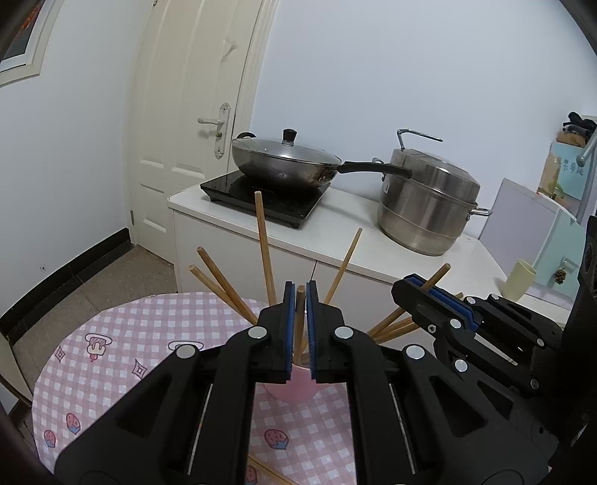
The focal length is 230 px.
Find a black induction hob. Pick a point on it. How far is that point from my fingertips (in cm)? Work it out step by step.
Where the fingertips would meet: at (300, 290), depth ≈ 13.1 cm
Black induction hob: at (233, 189), depth ≈ 54.4 cm
Ahead = object depth − fingertip depth = 54.4 − 13.1 = 41.3 cm
Right of the fingertips ≈ -16.4 cm
Down from the fingertips ≈ -13.5 cm
Total distance = √(ahead² + right² + down²) = √(41.3² + (-16.4)² + (-13.5)²) = 46.4 cm
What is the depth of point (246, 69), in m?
0.766
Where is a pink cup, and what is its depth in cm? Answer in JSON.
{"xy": [301, 388], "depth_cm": 20.7}
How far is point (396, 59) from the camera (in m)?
0.617
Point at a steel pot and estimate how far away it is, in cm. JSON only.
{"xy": [424, 211], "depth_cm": 49.3}
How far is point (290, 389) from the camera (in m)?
0.213
